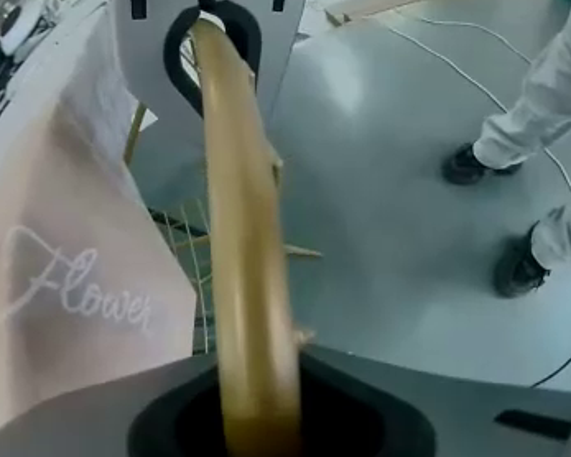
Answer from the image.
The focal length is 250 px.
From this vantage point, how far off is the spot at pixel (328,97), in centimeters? 100.9 cm
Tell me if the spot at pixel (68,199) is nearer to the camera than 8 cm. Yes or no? No
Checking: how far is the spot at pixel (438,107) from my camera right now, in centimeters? 84.9 cm
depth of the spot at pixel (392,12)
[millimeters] 1080 mm
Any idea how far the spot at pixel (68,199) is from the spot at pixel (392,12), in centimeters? 169.8 cm
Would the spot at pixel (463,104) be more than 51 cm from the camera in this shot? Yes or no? Yes
